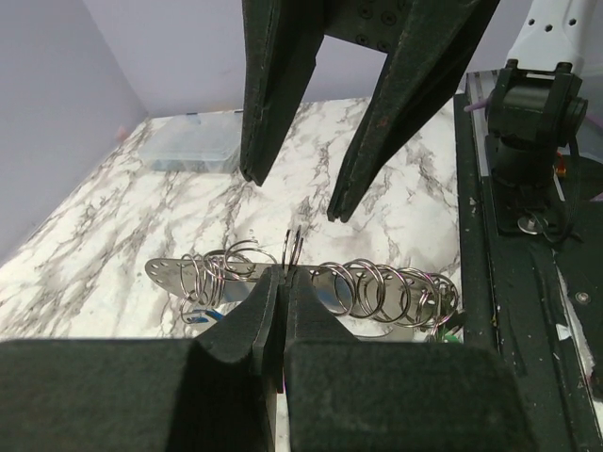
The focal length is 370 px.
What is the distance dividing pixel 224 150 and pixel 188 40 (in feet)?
1.005

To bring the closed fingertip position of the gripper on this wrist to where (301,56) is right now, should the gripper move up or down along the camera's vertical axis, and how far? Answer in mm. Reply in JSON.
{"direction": "up", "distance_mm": 86}

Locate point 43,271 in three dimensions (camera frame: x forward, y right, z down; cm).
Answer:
(56.8, -40.6, 6.4)

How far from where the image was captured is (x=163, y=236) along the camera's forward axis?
0.560m

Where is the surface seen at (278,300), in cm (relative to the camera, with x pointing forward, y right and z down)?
(10.6, -0.8, 2.0)

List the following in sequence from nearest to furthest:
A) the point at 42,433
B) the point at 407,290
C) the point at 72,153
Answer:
1. the point at 42,433
2. the point at 407,290
3. the point at 72,153

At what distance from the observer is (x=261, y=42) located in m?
0.118

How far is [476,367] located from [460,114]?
662 mm

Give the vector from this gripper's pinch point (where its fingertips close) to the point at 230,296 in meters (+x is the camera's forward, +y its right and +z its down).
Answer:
(0.027, -0.029, 0.012)

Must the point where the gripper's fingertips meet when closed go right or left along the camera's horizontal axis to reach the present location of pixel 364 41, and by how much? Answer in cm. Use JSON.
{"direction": "right", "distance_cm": 3.2}

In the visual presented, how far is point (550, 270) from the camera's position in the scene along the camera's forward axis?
376 millimetres

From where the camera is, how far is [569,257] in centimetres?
38.0

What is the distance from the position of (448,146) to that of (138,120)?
73.3 centimetres

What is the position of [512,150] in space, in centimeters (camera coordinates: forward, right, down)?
(42.6, 24.1, -9.4)

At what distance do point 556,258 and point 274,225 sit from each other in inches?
13.29

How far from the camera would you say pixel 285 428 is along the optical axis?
66mm

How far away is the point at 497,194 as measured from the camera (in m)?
0.458

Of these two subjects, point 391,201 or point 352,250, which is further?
point 391,201

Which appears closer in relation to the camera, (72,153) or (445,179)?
(445,179)

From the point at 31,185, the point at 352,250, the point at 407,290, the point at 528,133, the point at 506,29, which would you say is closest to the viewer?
the point at 407,290

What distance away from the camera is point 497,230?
42.9 cm

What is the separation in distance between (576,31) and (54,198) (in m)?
0.831

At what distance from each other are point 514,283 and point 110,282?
0.508 metres

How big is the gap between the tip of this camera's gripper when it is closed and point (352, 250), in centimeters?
31.5

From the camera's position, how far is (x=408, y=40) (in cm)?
10.5

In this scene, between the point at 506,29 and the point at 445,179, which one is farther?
the point at 506,29

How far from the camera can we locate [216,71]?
31.34 inches
